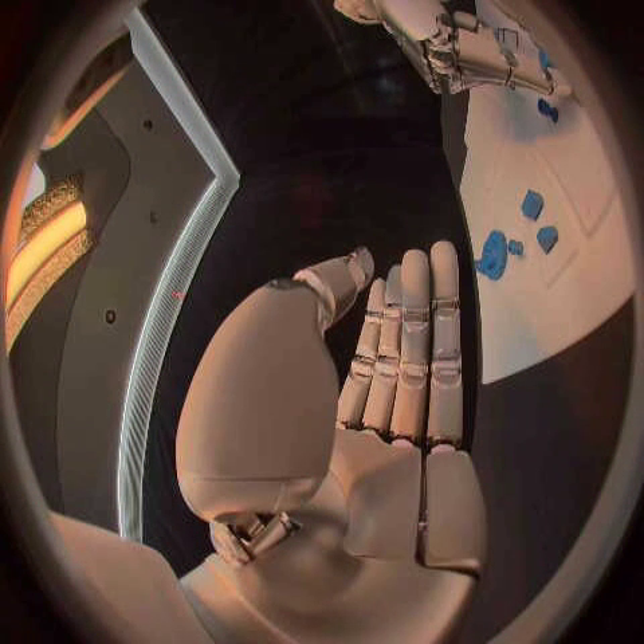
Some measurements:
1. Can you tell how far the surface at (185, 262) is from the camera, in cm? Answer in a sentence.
Its depth is about 120.0 centimeters.
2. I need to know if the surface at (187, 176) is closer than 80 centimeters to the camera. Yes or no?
no
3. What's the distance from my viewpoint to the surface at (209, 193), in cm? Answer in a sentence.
The depth is 133.3 centimeters.
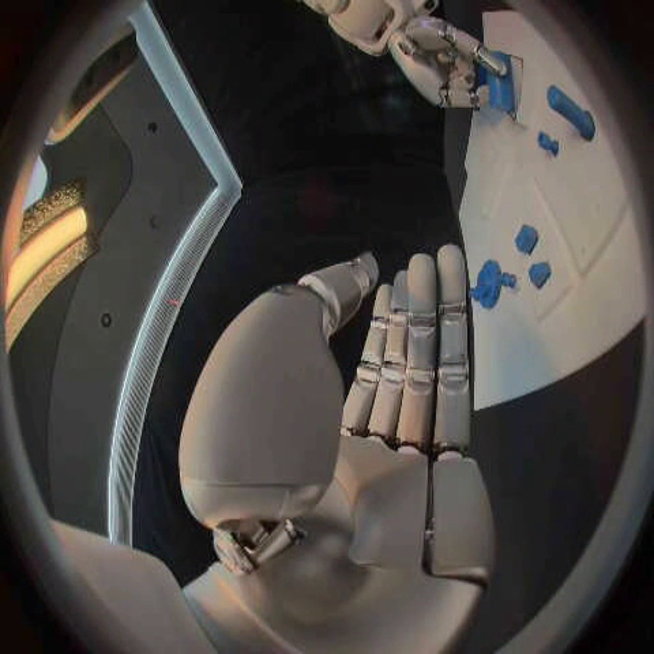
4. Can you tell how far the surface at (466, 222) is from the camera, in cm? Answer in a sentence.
Its depth is about 30.4 centimeters.
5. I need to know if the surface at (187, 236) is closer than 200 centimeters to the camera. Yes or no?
yes
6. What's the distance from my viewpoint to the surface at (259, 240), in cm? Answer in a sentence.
The depth is 104.8 centimeters.
